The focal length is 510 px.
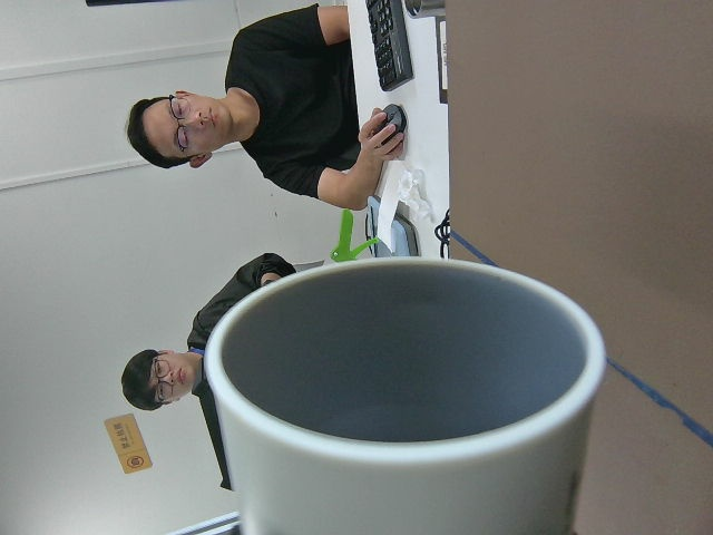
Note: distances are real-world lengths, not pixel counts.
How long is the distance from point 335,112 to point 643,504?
117.9 cm

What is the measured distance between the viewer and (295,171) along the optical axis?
1.437 m

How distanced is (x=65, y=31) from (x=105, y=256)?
3.187 feet

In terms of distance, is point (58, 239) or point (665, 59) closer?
point (665, 59)

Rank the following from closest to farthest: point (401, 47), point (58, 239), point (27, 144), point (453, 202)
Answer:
point (453, 202) → point (401, 47) → point (27, 144) → point (58, 239)

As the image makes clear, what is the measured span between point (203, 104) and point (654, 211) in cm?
120.2

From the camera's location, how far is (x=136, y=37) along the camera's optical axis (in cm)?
214.7

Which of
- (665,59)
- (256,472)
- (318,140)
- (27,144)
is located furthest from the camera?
(27,144)

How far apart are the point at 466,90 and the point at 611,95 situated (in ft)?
0.685

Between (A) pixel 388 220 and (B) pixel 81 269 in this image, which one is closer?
(A) pixel 388 220

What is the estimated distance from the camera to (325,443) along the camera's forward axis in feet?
0.309

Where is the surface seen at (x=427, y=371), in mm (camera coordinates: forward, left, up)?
(156, -21, -32)

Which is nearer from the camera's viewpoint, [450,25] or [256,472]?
[256,472]

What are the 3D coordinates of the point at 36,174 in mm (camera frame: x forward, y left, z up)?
(2216, 1388, 394)

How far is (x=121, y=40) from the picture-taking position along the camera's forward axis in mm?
2135

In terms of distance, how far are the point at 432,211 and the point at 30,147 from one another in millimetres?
1991

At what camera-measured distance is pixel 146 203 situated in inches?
94.29

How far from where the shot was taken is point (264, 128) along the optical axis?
139.7 cm

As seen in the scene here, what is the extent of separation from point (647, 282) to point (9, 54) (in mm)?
2458

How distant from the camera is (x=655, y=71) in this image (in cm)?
32.2

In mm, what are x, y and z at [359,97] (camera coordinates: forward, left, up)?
(1247, -3, 407)

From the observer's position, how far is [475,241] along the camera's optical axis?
1.995ft

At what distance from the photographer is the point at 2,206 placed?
222.0 centimetres
